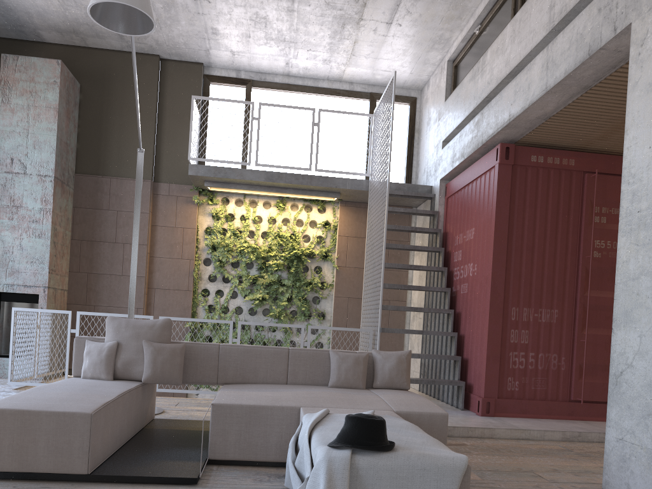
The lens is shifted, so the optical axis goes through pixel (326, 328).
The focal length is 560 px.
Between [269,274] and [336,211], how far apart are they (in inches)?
60.9

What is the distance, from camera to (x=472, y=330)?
22.4 feet

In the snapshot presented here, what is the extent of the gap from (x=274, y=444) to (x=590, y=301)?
14.4 ft

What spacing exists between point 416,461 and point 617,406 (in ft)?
6.84

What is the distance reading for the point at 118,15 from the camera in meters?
3.80

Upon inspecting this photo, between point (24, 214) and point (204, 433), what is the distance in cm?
516

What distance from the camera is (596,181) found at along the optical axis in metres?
6.27

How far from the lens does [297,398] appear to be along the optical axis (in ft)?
13.8

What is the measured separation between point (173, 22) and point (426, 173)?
4.30m

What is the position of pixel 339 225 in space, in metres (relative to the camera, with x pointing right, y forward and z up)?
(0.22, 9.20, 1.70)

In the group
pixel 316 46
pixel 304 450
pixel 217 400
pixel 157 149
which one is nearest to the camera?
pixel 304 450

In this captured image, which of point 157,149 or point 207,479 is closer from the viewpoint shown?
point 207,479

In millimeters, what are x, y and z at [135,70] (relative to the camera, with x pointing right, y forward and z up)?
(-1647, 4824, 2226)

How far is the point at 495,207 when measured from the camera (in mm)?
6332

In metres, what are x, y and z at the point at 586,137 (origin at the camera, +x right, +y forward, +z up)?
(2.87, 6.14, 2.10)

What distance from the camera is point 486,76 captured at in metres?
6.56

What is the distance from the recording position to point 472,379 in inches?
266

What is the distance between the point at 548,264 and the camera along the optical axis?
641 centimetres

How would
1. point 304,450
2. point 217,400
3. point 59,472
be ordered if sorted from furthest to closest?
point 217,400 > point 59,472 > point 304,450

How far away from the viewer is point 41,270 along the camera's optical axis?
7.87 meters

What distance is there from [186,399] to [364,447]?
488 centimetres

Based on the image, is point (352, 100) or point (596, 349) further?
point (352, 100)

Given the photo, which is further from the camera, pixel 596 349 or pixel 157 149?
pixel 157 149
